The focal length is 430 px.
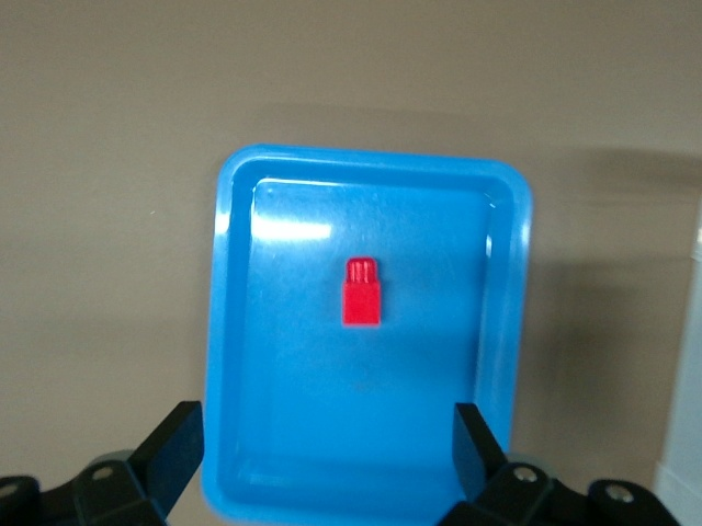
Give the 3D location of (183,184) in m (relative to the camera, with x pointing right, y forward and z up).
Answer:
(-0.157, 0.389, 0.076)

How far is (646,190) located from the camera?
0.377 m

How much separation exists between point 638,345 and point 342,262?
0.924ft

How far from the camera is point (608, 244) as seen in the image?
381 millimetres

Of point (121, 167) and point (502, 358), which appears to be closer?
point (502, 358)

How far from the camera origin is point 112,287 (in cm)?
39.6

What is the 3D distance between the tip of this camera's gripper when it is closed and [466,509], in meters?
0.087

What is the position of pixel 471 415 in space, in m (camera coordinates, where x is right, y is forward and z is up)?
(0.038, 0.138, -0.048)

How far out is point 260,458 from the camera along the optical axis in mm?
400

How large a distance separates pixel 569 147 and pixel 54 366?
1.707 ft

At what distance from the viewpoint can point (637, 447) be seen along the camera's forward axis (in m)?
0.391

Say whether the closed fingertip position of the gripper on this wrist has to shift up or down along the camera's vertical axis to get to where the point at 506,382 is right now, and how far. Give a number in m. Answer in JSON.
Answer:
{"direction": "down", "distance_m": 0.037}

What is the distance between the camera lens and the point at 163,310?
39.6cm

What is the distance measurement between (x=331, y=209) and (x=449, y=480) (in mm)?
276

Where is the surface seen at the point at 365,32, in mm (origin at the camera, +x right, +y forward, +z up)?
(10, 377, 210)

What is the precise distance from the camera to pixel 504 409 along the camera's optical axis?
0.364 m

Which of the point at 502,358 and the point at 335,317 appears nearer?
the point at 502,358

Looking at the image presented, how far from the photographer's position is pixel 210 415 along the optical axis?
0.375 metres

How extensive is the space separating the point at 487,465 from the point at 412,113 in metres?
0.328

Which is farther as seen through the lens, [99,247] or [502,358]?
[99,247]

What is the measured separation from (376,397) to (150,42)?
385 millimetres

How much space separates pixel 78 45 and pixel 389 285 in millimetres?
359

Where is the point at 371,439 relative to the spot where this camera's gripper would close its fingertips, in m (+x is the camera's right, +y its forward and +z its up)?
(0.026, 0.232, -0.099)

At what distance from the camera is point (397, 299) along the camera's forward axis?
0.389m

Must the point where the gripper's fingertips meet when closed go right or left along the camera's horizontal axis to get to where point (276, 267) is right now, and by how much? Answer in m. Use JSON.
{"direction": "left", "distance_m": 0.061}
